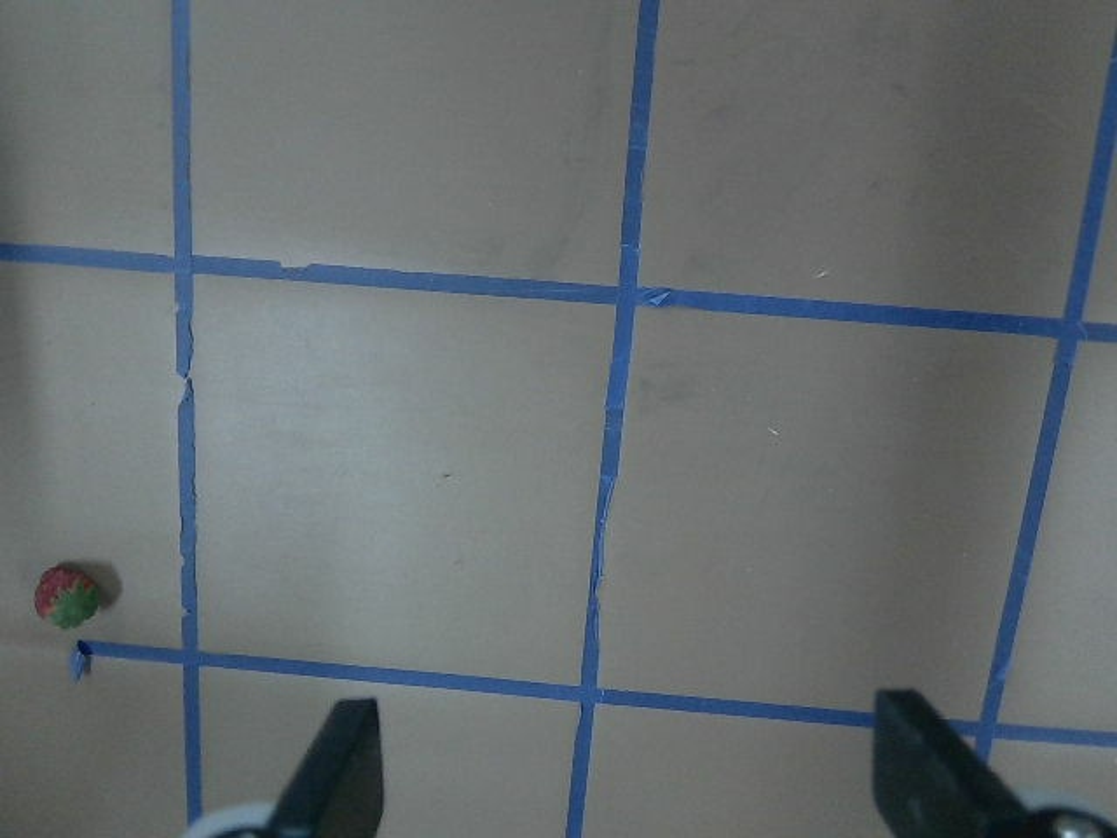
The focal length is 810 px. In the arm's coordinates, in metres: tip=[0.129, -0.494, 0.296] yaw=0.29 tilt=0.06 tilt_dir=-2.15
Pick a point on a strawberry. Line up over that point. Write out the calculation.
Strawberry: at (67, 601)
Spot straight below the gripper: (610, 449)
Gap right in the picture ≈ -0.315 m
Gap up in the picture ≈ -0.080 m
Picture right, in the arm's axes = (cos(yaw), sin(yaw)) = (cos(0.29), sin(0.29)) = (0.958, 0.286)
Picture up, in the arm's axes = (-sin(yaw), cos(yaw)) = (-0.286, 0.958)
Move = gap right × picture right + gap up × picture up = -0.315 × (0.958, 0.286) + (-0.080) × (-0.286, 0.958) = (-0.279, -0.167) m
New position = tip + move = (0.129, -0.494) + (-0.279, -0.167) = (-0.150, -0.661) m
Distance to move = √((-0.279)² + (-0.167)²) = 0.325 m
Lined up to begin with (within 0.02 m)? 0.325 ≥ 0.02, so no
